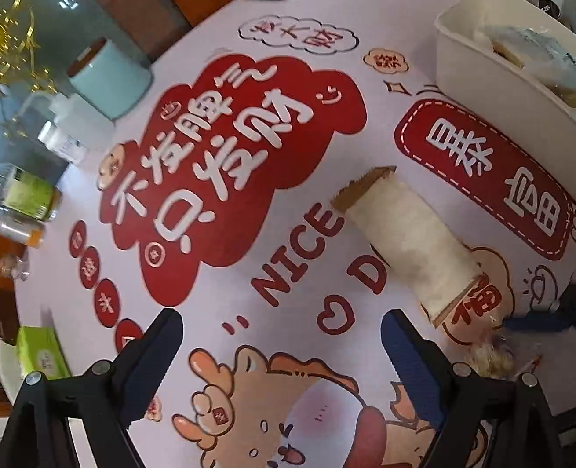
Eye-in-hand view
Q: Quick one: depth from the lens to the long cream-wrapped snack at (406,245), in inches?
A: It's 7.5 inches away.
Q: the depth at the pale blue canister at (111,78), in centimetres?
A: Close to 30.6 centimetres.
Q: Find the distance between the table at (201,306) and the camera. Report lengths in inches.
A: Maybe 9.1 inches.
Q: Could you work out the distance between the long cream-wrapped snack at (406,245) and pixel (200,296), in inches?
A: I get 7.1 inches.
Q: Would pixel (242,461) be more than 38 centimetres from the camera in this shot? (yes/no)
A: no
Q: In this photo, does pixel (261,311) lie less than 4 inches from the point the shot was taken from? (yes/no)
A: no
